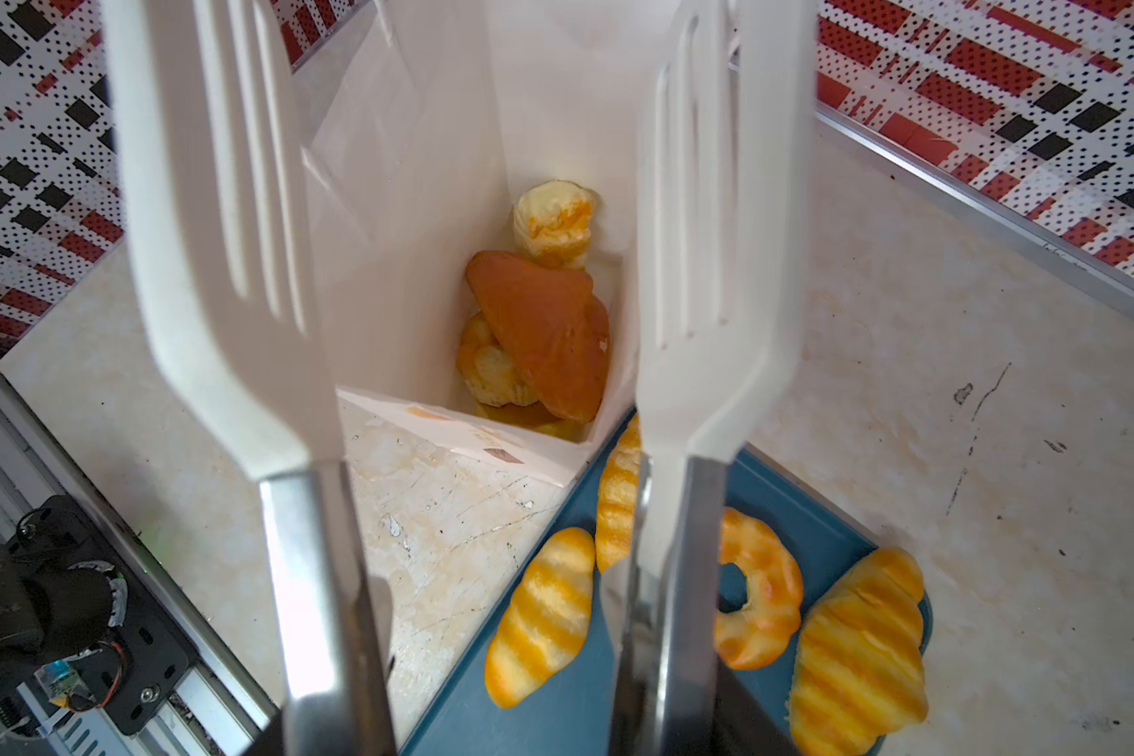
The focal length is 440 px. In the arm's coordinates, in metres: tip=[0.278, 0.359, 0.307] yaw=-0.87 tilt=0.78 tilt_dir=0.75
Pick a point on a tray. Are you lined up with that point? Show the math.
Tray: at (547, 737)
Spot straight below the gripper: (522, 549)
Offset right in the image ≈ 0.017 m
Offset up in the image ≈ -0.126 m
Image right, in the arm's axes = (cos(yaw), sin(yaw)) = (cos(-0.87), sin(-0.87)) = (0.645, -0.764)
Image up, in the arm's axes = (-sin(yaw), cos(yaw)) = (0.764, 0.645)
Move = offset right * image right + offset up * image up = 0.017 * (0.645, -0.764) + (-0.126) * (0.764, 0.645) = (-0.085, -0.094) m
Goal = tip + move = (0.278, 0.359) + (-0.085, -0.094) = (0.193, 0.265) m
Distance to move = sqrt((-0.085)^2 + (-0.094)^2) = 0.127 m
Lined up (within 0.02 m)? 0.127 >= 0.02, so no
